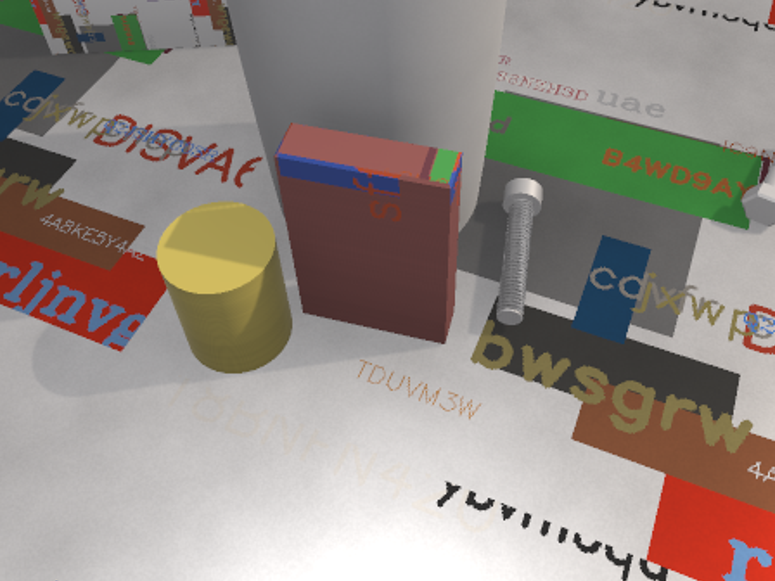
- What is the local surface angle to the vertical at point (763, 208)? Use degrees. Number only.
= 1
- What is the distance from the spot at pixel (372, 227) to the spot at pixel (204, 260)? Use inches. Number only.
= 1.8
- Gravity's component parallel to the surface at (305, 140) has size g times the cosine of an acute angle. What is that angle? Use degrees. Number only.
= 90
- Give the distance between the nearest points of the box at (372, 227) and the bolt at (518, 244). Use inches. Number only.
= 0.5
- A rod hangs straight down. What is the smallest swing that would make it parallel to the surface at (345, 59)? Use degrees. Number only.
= 1
